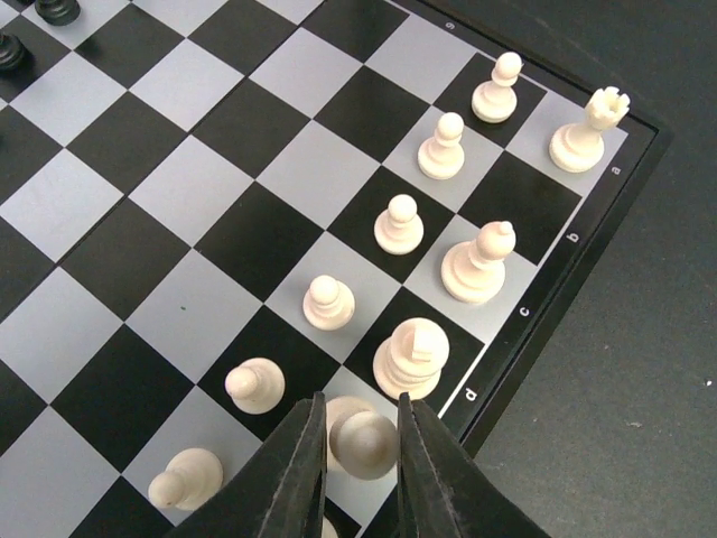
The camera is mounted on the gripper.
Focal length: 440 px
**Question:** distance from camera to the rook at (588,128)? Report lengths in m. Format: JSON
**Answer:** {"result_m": 0.141}

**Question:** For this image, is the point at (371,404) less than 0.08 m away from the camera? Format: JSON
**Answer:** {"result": false}

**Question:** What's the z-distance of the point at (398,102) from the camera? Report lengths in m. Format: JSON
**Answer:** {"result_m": 0.162}

